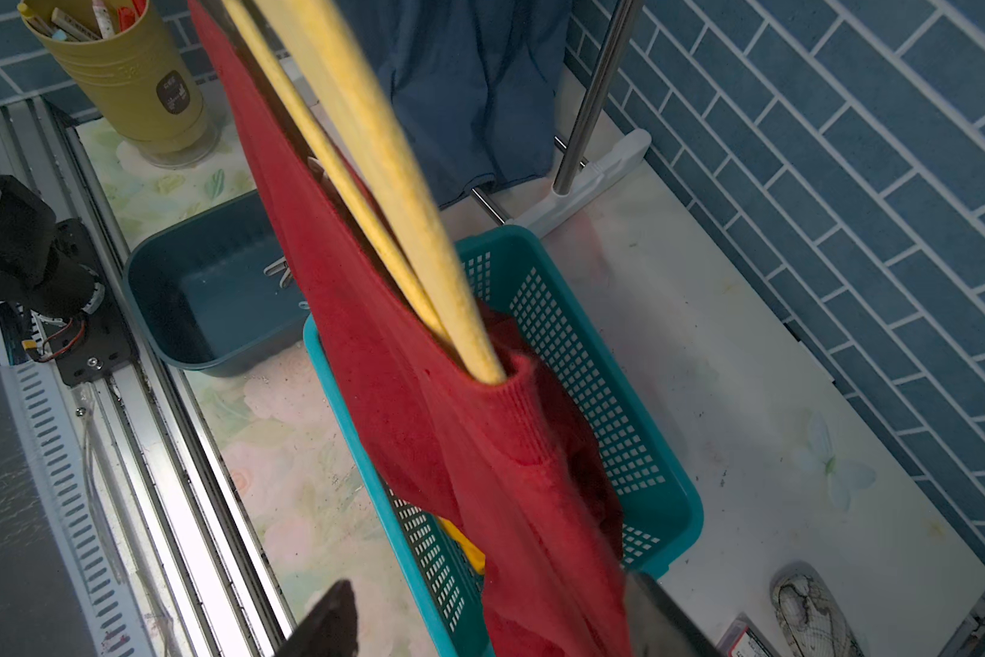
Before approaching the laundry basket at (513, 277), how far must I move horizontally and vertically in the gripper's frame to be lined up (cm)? 3.5 right / 4.3 down
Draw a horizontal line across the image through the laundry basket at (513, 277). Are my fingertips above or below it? below
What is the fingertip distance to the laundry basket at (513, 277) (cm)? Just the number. 42.2
